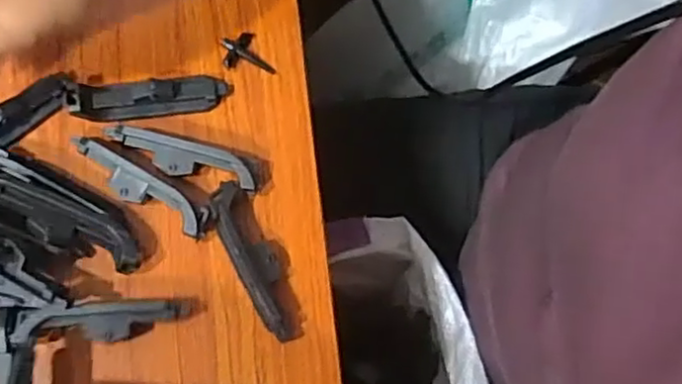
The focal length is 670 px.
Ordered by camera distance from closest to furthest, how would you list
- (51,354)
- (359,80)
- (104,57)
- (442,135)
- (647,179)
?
1. (647,179)
2. (51,354)
3. (104,57)
4. (442,135)
5. (359,80)

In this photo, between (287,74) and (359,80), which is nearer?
(287,74)

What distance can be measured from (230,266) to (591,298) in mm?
151

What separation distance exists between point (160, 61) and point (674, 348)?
0.813 feet

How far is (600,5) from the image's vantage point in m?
0.644

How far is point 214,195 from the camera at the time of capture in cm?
30.5

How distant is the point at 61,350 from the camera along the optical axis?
291mm

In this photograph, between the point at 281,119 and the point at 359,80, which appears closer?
the point at 281,119

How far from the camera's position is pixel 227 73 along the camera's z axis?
331 mm

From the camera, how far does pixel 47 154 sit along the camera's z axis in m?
0.312

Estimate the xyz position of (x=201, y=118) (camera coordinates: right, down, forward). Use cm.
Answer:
(-6.9, -3.6, 32.5)

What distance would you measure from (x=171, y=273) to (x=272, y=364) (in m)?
0.062

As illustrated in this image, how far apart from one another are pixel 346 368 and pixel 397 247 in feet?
0.293

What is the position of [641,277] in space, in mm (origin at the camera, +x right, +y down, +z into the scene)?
(101, 29, 242)

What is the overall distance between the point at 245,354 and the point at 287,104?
121mm

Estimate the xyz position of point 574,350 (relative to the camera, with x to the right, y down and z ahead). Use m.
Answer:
(0.088, 0.061, 0.269)

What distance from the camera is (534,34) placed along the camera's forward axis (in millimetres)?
657

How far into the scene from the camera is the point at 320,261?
0.315 m

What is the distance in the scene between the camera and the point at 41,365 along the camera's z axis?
0.288 metres

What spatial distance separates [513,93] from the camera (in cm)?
56.0

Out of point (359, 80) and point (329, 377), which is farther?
point (359, 80)

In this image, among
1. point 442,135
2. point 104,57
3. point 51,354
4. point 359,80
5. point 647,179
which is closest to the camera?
point 647,179

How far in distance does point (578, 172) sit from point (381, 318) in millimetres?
305
